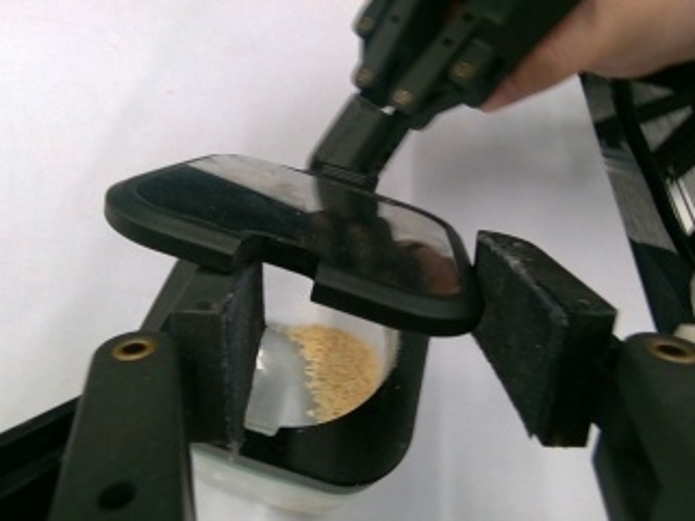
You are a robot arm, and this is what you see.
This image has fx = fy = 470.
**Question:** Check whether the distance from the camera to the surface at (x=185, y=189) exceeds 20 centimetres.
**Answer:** no

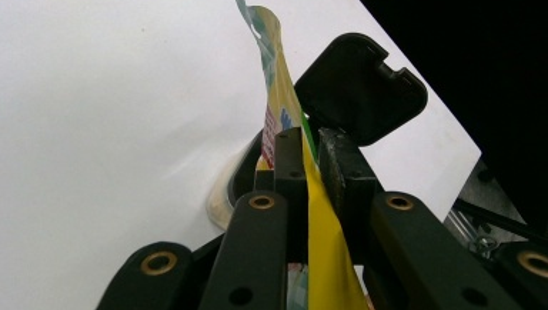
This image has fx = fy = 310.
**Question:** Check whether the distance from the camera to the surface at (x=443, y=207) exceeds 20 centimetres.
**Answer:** yes

